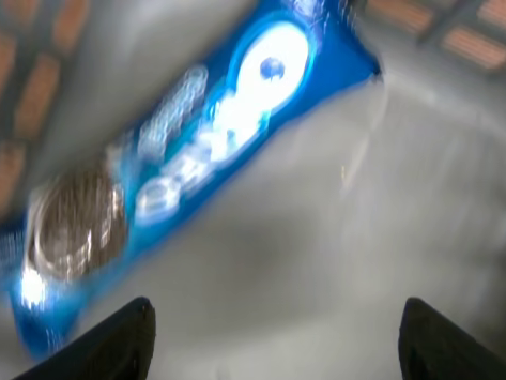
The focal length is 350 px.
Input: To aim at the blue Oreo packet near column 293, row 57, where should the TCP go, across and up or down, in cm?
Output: right 0.8; up 6.1
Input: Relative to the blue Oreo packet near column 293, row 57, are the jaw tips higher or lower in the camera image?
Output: Lower.
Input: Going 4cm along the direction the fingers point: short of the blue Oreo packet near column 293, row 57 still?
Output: Yes.
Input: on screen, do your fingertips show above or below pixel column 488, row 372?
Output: Above.
